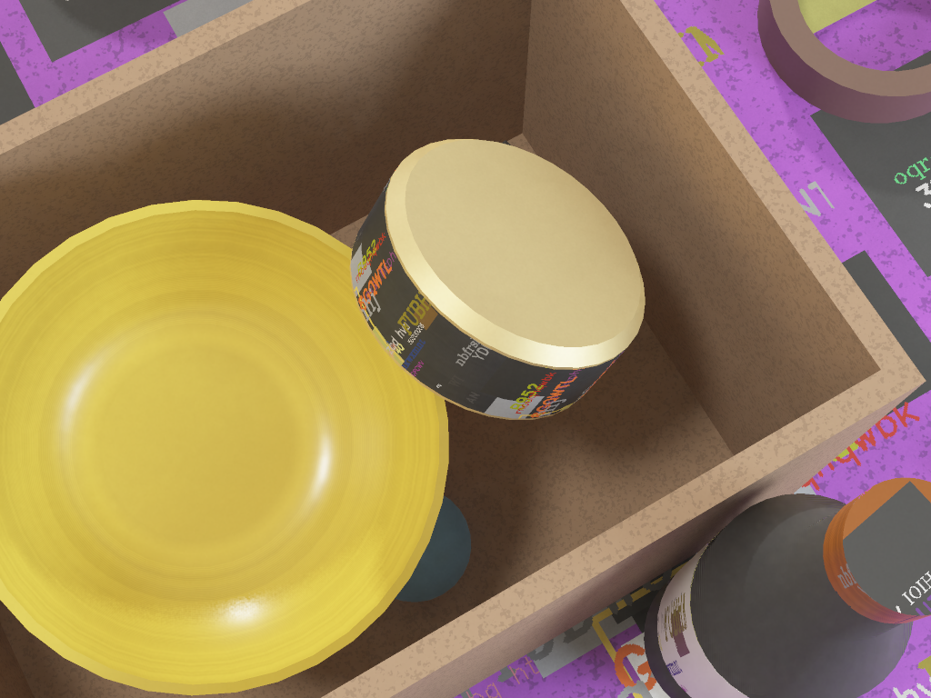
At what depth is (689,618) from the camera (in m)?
0.39

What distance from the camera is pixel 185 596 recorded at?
1.289 ft

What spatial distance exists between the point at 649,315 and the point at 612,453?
0.06 metres

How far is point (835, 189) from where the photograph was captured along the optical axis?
55.7cm

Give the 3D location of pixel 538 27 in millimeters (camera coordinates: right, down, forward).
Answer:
(27, -118, 473)

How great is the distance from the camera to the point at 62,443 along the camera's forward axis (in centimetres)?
38.8

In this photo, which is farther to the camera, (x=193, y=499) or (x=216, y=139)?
(x=216, y=139)

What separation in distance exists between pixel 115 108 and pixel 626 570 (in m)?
0.21

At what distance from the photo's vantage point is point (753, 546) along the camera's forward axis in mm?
352

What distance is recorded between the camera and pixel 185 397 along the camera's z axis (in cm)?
40.3

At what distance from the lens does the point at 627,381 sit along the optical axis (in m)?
0.53

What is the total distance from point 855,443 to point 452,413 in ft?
0.54

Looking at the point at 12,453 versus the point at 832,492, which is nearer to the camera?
the point at 12,453

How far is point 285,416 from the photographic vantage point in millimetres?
413

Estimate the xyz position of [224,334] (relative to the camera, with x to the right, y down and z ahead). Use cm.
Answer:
(-7.6, -0.4, 40.8)

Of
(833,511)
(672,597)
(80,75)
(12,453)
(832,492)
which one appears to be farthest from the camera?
(80,75)

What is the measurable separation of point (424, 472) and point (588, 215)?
0.09m
